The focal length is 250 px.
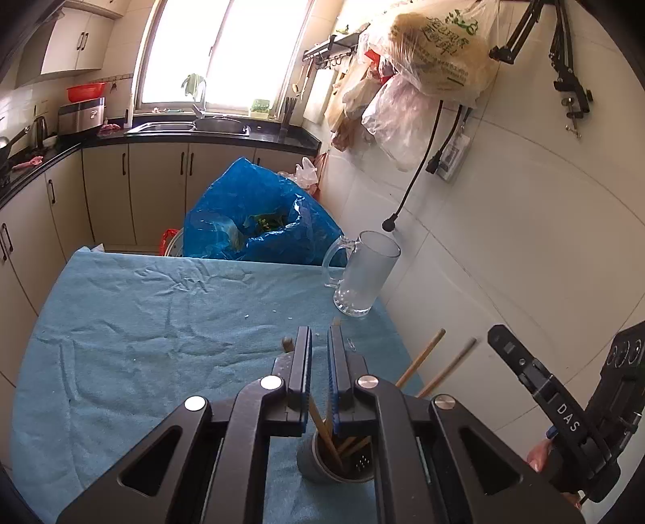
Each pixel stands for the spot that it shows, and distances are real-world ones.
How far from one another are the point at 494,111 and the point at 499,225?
0.244 m

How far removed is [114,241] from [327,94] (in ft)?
5.290

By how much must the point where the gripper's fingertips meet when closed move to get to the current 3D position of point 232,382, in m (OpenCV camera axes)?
(-0.121, 0.122, 0.173)

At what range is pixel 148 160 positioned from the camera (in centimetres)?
100.5

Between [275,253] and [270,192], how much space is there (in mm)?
239

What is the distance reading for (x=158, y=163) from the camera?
1.039 meters

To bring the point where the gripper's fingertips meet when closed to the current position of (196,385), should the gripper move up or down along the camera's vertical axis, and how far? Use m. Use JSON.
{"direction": "down", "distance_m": 0.123}

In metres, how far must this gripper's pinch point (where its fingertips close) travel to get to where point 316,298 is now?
0.357

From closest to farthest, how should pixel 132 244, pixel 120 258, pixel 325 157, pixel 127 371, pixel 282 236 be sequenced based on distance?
pixel 127 371 < pixel 120 258 < pixel 282 236 < pixel 325 157 < pixel 132 244

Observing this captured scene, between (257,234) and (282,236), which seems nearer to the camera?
(282,236)

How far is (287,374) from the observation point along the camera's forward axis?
3.39 inches

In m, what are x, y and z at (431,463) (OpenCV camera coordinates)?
(0.033, 0.057, 0.051)

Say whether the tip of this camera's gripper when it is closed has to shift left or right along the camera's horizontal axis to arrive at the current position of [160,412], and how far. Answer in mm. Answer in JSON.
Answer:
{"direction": "left", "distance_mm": 204}

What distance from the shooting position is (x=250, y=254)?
1.826ft

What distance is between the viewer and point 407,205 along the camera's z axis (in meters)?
0.619

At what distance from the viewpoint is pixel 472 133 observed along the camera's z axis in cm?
40.0

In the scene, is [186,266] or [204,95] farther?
[204,95]

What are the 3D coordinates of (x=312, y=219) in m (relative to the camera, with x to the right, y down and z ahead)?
(-0.022, -0.138, 0.672)

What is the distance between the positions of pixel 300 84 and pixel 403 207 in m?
1.337

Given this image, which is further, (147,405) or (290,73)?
(290,73)

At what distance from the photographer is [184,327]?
0.343 metres

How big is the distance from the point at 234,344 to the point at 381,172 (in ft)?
2.153

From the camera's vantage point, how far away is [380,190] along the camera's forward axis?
28.97 inches

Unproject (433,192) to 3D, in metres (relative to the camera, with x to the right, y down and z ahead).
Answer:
(0.271, -0.185, 0.526)

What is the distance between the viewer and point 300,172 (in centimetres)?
111.1

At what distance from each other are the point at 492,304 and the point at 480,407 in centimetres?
21.1

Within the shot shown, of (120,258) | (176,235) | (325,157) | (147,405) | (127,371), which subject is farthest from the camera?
(325,157)
